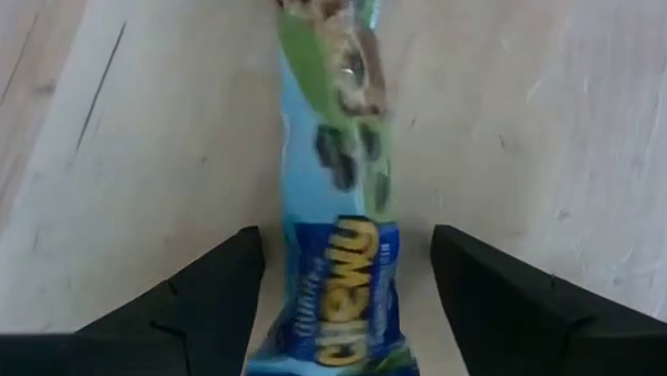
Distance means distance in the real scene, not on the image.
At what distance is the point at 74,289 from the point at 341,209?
0.225 ft

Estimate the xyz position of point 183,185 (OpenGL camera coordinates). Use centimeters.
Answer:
(-3.7, 0.1, -10.1)

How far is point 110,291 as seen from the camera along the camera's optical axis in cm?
9.8

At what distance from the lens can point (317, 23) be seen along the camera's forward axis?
0.087 meters

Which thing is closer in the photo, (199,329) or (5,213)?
(199,329)

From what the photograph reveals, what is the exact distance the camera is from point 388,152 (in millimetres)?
106

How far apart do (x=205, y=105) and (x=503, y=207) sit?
80mm

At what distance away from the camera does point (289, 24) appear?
8.9cm

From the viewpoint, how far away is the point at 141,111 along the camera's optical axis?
10.1cm

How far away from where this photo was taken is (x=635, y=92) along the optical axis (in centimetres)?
11.2

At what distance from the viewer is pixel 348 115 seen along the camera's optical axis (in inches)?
3.40

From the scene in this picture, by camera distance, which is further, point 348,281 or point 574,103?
point 574,103

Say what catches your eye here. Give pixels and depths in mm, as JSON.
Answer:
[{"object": "blue-and-green Chewy granola bar", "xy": [337, 205], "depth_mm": 85}]

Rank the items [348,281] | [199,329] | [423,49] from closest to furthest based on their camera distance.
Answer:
[199,329] → [348,281] → [423,49]

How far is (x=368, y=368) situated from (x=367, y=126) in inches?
1.92

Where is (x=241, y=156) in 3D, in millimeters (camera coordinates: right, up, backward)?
(-23, 8, -102)

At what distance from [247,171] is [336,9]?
0.141ft

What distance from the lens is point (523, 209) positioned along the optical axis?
0.354 ft
